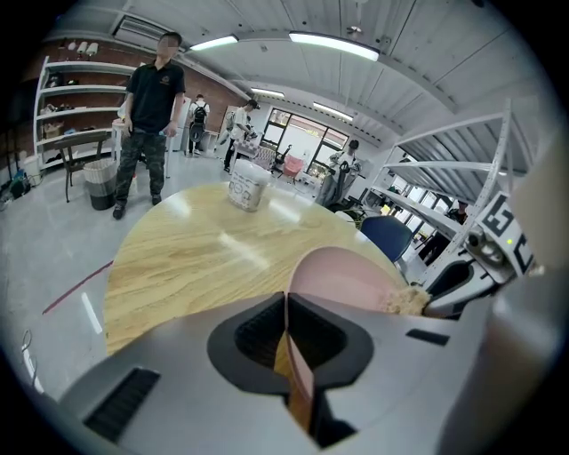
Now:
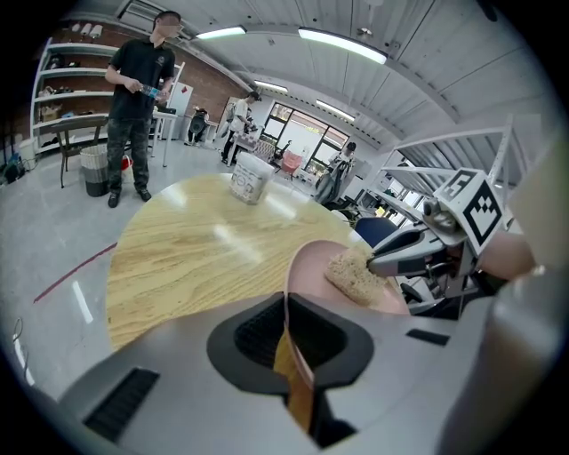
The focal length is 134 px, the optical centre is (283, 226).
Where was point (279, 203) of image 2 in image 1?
[282, 207]
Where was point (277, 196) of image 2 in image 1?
[280, 201]
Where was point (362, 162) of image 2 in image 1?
[363, 161]
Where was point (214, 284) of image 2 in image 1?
[211, 298]
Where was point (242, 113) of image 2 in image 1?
[241, 121]
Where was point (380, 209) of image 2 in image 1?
[386, 207]
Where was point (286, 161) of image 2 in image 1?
[288, 165]
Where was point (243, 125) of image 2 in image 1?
[242, 133]
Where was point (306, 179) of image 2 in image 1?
[308, 181]
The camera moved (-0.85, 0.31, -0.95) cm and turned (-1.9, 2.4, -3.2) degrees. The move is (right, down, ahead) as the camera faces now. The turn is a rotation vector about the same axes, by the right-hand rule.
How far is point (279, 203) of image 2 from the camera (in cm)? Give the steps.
Same point in image 1: (282, 207)
Lens distortion: small
With the camera's turn undone = (282, 207) rotated by (1.9, -2.4, 3.2) degrees = (278, 202)
Parallax in x = 278 - 279 = -1 px, too small to triangulate
Depth ≈ 33.5 cm
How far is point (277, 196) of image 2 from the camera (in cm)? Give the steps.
Same point in image 1: (280, 201)
Lens distortion: small
With the camera's turn undone = (280, 201) rotated by (1.9, -2.4, 3.2) degrees = (276, 196)
Parallax in x = 276 - 277 = -1 px, too small to triangulate
Depth ≈ 36.5 cm
